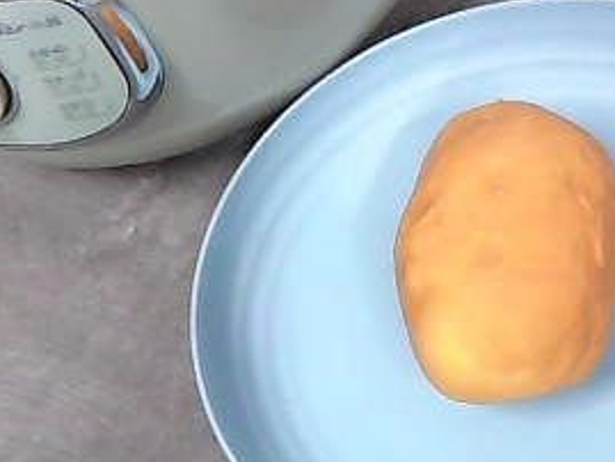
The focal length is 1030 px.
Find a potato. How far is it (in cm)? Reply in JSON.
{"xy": [515, 227], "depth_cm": 27.2}
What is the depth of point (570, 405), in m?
0.305
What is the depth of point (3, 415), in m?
0.376
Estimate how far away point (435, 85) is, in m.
0.353
